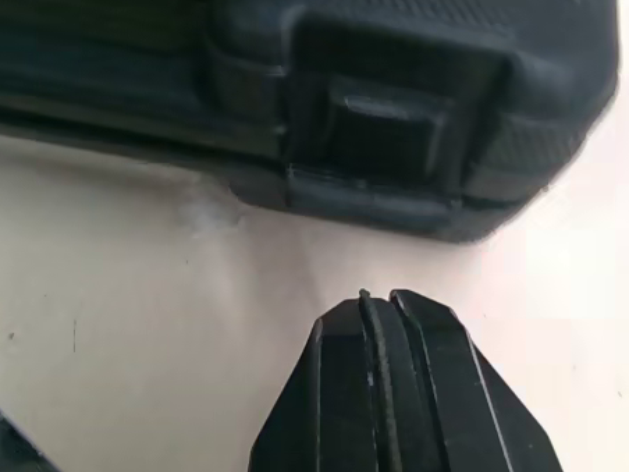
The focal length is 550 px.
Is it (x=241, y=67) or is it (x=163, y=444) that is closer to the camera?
(x=241, y=67)

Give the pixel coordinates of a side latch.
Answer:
(383, 148)

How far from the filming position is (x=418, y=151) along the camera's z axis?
9.2cm

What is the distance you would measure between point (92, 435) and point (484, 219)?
98 millimetres

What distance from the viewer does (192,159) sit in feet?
0.329

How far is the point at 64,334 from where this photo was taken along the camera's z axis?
132mm

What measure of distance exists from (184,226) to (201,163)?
4.0 cm

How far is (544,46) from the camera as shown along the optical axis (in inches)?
2.91

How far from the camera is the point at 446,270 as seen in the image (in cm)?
12.9

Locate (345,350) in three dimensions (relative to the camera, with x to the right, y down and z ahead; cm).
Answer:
(0.4, 1.5, 7.1)

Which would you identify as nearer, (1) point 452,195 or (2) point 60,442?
(1) point 452,195

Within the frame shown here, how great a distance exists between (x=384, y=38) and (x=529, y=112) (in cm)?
2.3

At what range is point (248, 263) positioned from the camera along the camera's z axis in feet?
0.442

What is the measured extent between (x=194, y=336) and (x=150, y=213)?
3.3 centimetres

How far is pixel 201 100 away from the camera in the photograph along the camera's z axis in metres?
0.091

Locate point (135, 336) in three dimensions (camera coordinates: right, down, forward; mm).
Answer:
(-42, 24, 131)

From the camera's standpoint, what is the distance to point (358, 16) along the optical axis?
74 mm

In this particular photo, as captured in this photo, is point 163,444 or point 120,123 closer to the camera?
point 120,123
